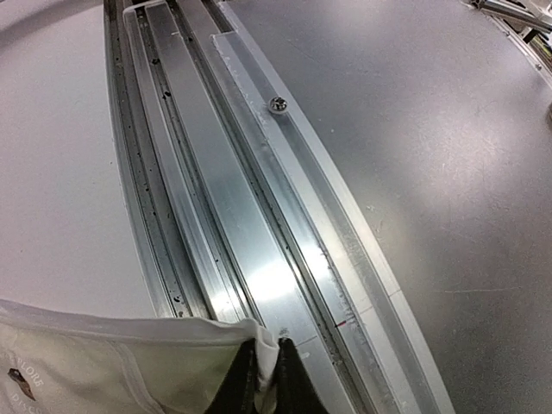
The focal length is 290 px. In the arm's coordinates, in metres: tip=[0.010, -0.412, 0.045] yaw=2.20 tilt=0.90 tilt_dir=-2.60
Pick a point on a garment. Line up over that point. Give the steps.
Garment: pixel (72, 364)
Spot straight below the gripper: (261, 349)
Offset right in the picture: about -0.092 m
Offset up in the picture: about -0.018 m
Picture right, in the arm's axes = (cos(yaw), sin(yaw)) = (cos(2.20), sin(2.20)) = (-0.589, 0.808)
Picture up, in the arm's axes = (-sin(yaw), cos(yaw)) = (-0.808, -0.589)
Move = offset right * picture right + offset up * picture up = -0.092 * (-0.589, 0.808) + (-0.018) * (-0.808, -0.589) = (0.069, -0.064) m
Target = tip + move = (0.010, -0.412) + (0.069, -0.064) = (0.079, -0.476) m
Length of the move = sqrt(0.069^2 + (-0.064)^2) = 0.094 m
Lined up before moving (within 0.02 m)? 0.094 >= 0.02, so no
